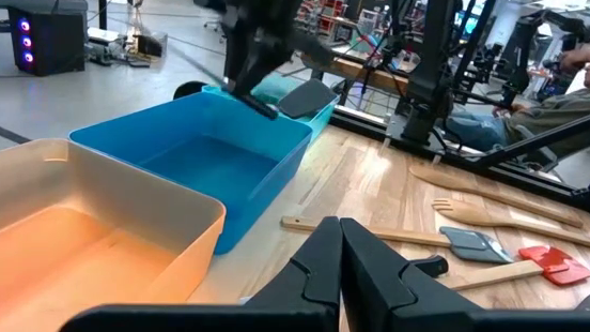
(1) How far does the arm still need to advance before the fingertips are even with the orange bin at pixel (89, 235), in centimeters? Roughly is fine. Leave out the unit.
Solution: 18
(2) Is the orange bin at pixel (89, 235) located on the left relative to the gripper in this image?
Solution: Yes
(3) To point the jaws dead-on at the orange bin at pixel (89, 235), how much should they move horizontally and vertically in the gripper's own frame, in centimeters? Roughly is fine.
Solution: left by 21, down by 10
